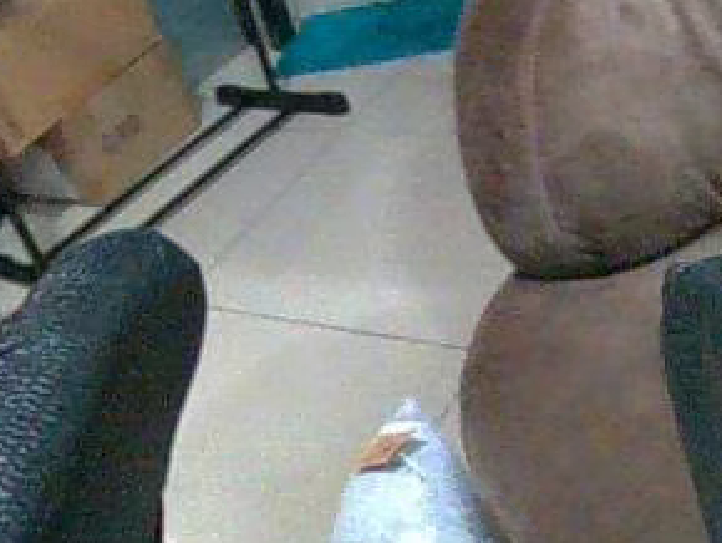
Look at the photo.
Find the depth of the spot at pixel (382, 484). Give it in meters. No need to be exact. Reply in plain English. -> The spot at pixel (382, 484) has a depth from the camera of 0.77 meters.
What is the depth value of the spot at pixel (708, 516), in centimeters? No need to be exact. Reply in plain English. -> The spot at pixel (708, 516) lies at roughly 10 centimeters from the camera.
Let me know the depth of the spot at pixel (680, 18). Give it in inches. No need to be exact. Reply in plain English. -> Along the camera's viewing axis, the spot at pixel (680, 18) is 31 inches out.
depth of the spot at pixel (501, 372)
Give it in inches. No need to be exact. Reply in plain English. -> The spot at pixel (501, 372) is at a depth of 32 inches.
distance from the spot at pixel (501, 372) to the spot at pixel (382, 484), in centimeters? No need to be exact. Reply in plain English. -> The vector from the spot at pixel (501, 372) to the spot at pixel (382, 484) has a length of 13 centimeters.
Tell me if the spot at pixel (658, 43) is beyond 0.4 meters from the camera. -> Yes.
